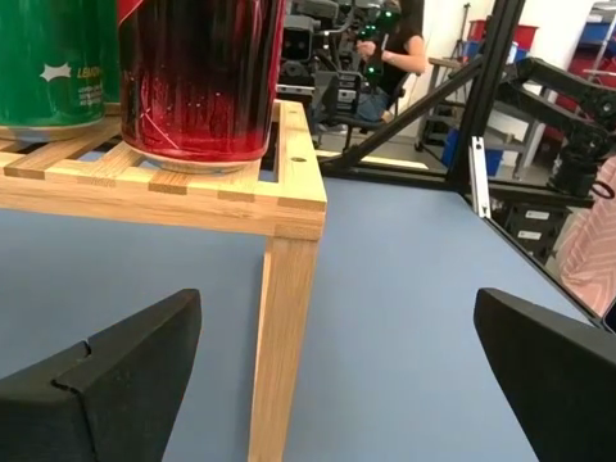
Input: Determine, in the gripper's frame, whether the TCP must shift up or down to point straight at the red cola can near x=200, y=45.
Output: Up.
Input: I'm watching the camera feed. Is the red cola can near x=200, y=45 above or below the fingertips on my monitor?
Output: Above.
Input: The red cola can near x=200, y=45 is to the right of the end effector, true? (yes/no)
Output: No.
